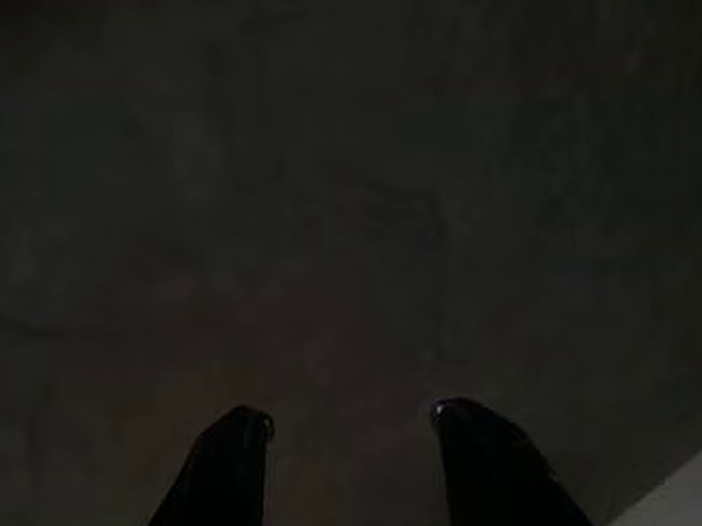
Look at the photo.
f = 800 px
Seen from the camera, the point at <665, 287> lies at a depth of 0.417 m.
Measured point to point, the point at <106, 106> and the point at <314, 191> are 0.069 m apart.
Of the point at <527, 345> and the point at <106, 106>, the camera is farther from the point at <527, 345>.
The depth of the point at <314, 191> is 0.218 m.
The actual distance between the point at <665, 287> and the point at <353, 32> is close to 0.284 m.
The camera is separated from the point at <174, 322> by 0.214 m.
